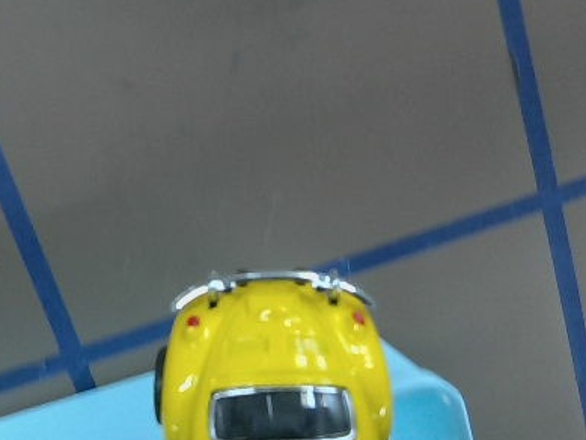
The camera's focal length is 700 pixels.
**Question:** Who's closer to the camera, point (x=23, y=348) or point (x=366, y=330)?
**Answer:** Point (x=366, y=330)

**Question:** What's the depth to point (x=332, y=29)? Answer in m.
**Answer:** About 0.310m

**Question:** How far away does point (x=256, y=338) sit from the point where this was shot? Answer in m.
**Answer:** About 0.138m

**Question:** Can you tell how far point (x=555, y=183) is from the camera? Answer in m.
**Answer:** About 0.343m

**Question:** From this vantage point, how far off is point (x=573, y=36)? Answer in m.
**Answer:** About 0.330m

